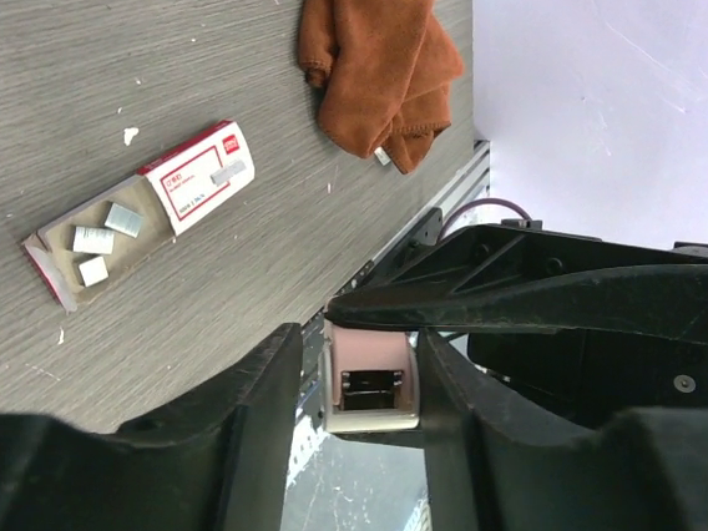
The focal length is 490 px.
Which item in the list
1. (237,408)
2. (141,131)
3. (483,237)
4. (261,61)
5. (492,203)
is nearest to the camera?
(237,408)

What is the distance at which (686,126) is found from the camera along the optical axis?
592 millimetres

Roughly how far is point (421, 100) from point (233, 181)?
0.637 feet

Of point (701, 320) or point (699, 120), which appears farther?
point (699, 120)

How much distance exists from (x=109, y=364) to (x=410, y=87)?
0.970ft

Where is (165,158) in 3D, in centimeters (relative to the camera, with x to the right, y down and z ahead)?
(-10.1, -5.7, 26.3)

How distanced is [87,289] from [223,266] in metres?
0.10

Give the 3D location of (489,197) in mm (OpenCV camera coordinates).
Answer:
(217, -108, 781)

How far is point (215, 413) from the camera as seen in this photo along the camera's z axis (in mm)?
79

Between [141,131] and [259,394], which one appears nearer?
[259,394]

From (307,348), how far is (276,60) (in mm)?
229

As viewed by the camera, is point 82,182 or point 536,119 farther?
point 536,119

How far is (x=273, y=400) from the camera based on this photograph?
0.10 meters

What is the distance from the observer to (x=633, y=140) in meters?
0.63

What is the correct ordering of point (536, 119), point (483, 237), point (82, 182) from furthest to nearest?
point (536, 119), point (82, 182), point (483, 237)

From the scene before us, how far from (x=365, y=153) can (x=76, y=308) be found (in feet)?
0.78

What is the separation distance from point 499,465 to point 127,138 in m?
0.25

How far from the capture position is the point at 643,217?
0.68 metres

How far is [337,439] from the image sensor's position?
19.45 inches

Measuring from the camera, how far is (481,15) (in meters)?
0.64

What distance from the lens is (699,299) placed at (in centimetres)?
13.0

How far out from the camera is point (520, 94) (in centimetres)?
67.4

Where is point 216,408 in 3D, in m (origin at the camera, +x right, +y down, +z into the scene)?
(-0.023, 0.024, 0.082)
